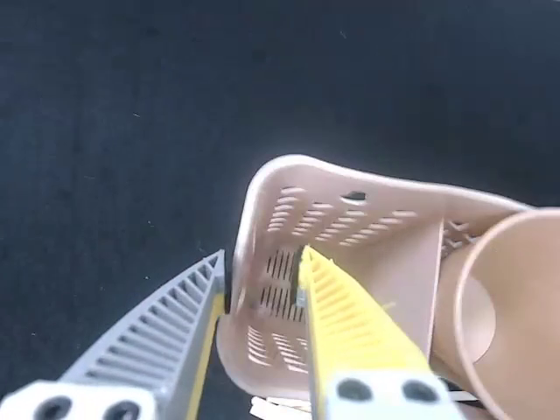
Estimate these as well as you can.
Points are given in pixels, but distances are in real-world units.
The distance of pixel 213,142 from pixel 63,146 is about 4.3 inches.
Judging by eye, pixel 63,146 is 11.6 inches from the camera.
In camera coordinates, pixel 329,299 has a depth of 4.3 inches.
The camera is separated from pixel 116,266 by 10.8 inches.
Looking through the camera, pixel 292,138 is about 12.1 inches away.
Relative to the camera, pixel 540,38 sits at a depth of 13.3 inches.
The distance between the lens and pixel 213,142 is 11.9 inches.
